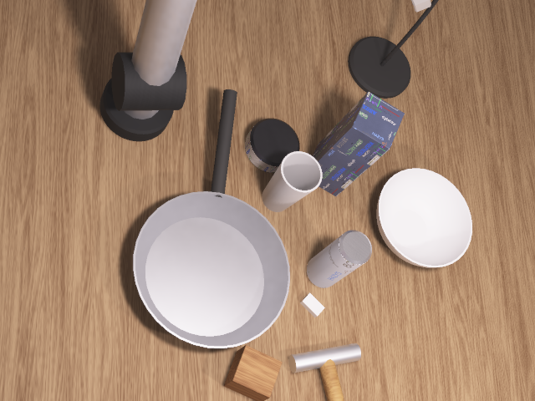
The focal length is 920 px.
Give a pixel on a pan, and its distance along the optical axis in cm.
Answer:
(212, 261), 139.8 cm

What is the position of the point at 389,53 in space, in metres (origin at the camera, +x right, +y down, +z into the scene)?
(0.212, -0.254, 1.593)

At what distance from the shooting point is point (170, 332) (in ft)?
4.241

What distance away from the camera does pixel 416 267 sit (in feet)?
4.999

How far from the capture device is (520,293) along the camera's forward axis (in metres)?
1.576

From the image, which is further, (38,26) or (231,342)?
(38,26)

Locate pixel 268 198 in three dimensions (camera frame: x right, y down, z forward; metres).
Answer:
(0.002, -0.003, 1.443)

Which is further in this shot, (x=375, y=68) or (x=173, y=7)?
(x=375, y=68)

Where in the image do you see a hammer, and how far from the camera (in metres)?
[327, 366], 1.379 metres

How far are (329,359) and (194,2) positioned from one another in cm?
56.1

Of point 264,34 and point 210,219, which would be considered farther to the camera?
point 264,34

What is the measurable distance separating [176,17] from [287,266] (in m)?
0.412

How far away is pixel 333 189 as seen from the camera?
4.926 ft

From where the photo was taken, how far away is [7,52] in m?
1.410

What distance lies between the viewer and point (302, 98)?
1.567m

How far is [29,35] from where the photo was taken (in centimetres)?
143.4

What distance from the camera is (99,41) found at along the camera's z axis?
1.472m

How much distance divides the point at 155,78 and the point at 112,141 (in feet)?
0.506

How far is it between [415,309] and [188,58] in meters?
0.554
